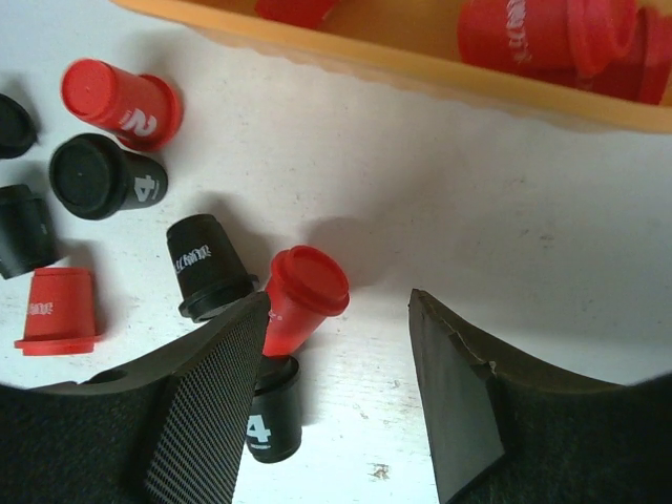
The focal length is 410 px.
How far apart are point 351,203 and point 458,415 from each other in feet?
0.373

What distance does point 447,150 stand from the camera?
0.568ft

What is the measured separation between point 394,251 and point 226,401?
0.104 metres

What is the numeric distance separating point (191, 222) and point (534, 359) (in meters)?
0.146

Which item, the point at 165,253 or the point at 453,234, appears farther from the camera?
the point at 165,253

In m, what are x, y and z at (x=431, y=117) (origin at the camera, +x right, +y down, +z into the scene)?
(0.039, -0.058, 0.173)

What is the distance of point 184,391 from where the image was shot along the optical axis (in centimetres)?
7.4

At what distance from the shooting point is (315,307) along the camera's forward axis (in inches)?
6.31

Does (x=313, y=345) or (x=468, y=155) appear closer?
(x=468, y=155)

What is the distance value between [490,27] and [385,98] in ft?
0.189

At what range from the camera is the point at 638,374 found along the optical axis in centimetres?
16.3

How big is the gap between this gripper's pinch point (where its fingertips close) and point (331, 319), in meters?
0.044

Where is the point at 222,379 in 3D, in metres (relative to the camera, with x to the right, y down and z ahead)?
(-0.028, 0.029, 0.097)

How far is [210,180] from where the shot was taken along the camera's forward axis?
0.654 feet

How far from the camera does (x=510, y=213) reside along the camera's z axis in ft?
0.560

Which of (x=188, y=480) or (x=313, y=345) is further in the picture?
(x=313, y=345)

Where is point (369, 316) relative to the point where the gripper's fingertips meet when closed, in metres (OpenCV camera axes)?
(0.019, 0.010, 0.038)

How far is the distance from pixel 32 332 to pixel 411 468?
19.0cm

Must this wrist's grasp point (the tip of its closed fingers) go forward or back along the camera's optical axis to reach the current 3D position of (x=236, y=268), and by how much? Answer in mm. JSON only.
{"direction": "forward", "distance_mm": 31}

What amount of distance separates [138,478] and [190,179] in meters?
0.162

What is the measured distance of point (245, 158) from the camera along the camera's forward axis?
194 millimetres

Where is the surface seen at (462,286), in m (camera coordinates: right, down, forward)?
(0.053, 0.014, 0.177)

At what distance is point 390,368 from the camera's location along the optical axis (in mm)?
187

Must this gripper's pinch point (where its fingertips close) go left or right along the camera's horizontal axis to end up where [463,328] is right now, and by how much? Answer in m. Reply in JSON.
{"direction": "right", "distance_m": 0.038}

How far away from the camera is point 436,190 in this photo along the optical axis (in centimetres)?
17.6

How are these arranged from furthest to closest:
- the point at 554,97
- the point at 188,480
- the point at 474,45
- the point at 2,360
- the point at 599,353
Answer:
the point at 2,360 > the point at 599,353 > the point at 474,45 > the point at 554,97 > the point at 188,480

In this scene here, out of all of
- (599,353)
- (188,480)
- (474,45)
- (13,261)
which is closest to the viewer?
(188,480)
